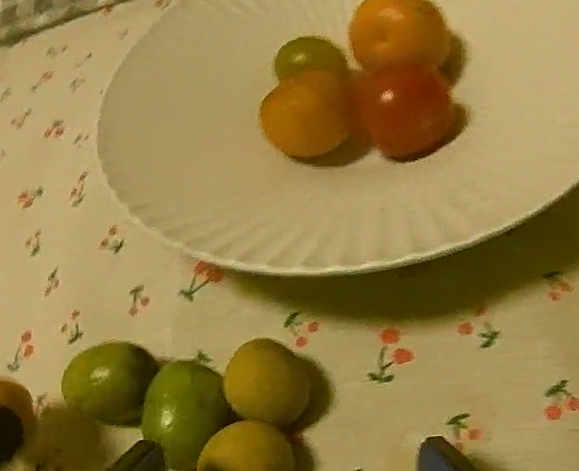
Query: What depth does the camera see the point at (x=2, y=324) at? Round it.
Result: 26 cm
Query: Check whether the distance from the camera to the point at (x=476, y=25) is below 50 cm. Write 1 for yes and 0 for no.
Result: 1
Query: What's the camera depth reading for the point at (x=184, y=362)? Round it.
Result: 20 cm
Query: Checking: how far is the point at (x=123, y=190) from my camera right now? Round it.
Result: 22 cm
